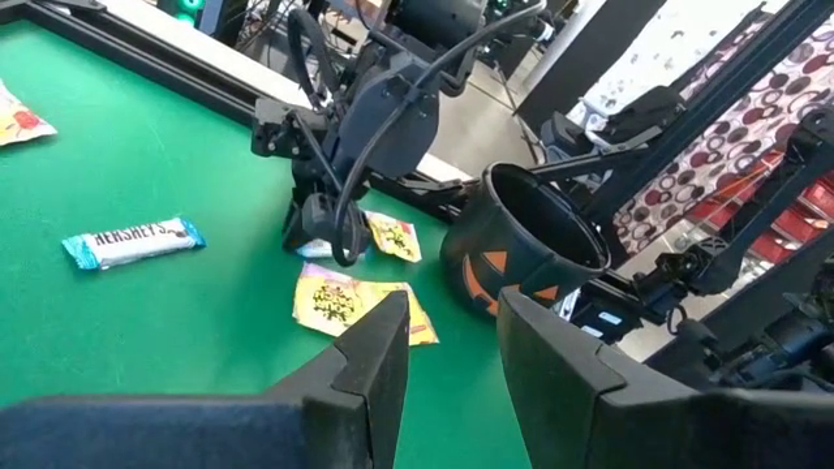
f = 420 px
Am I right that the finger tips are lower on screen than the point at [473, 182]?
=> Yes.
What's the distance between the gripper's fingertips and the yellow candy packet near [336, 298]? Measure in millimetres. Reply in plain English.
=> It's 303 mm.
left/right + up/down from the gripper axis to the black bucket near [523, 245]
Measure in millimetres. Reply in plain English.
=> The sideways and vertical offset from the gripper's axis to the black bucket near [523, 245] is 90 mm to the right and 92 mm down.
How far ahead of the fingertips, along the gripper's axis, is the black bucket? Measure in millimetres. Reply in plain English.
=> Still 289 mm.
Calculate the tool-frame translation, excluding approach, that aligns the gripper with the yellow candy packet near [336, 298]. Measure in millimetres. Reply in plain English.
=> It's 89 mm to the left and 134 mm down.
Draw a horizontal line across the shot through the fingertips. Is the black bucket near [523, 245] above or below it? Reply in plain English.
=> In the shot, the black bucket near [523, 245] is above the fingertips.
